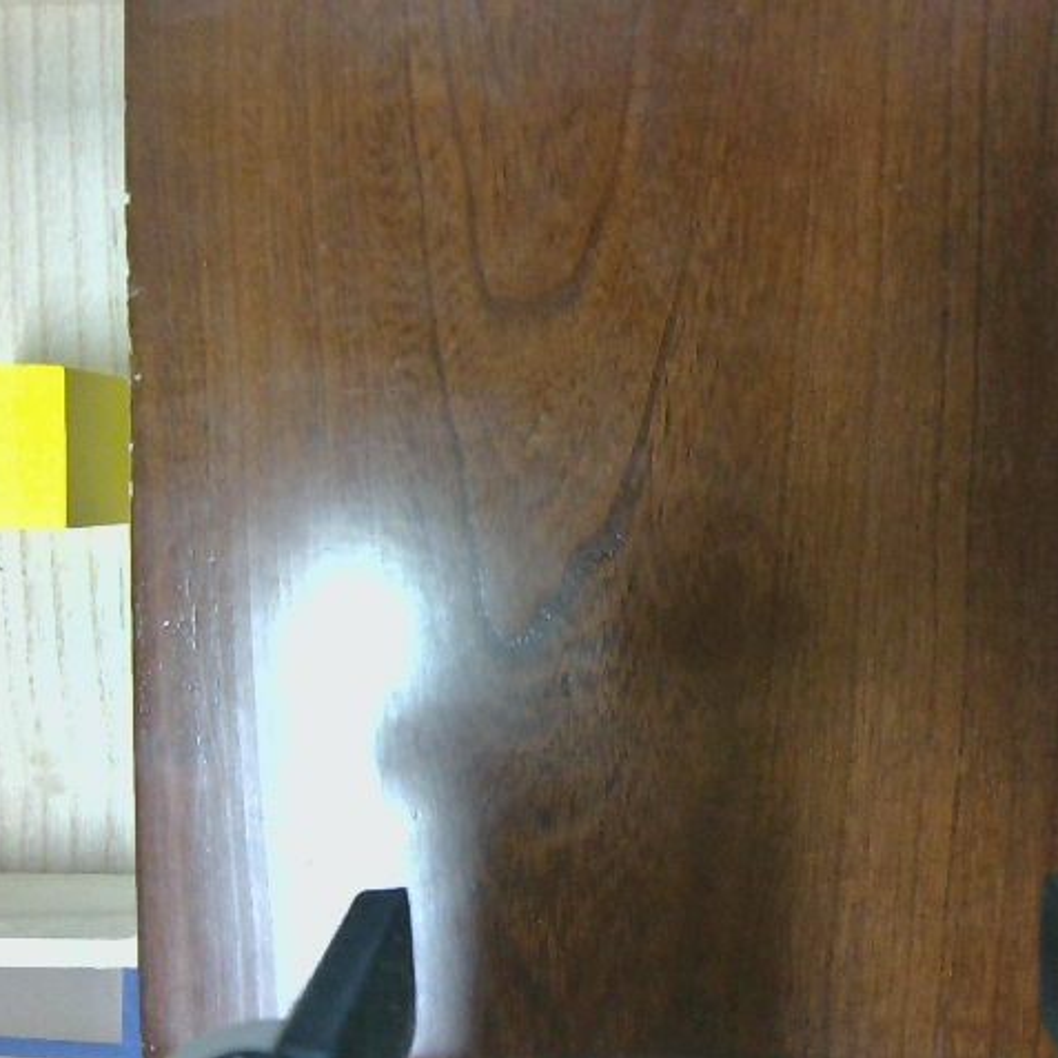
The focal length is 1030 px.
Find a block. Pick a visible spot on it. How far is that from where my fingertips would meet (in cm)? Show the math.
Where the fingertips would meet: at (717, 904), depth ≈ 16.0 cm
Block: at (23, 442), depth ≈ 31.0 cm
Forward = object depth − fingertip depth = 31.0 − 16.0 = 15.0 cm
Right of the fingertips ≈ -19.9 cm
Down from the fingertips ≈ -8.5 cm
Total distance = √(forward² + right² + down²) = √(15.0² + (-19.9)² + (-8.5)²) = 26.3 cm
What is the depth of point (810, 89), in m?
0.269
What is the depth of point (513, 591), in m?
0.274
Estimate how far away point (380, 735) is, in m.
0.275
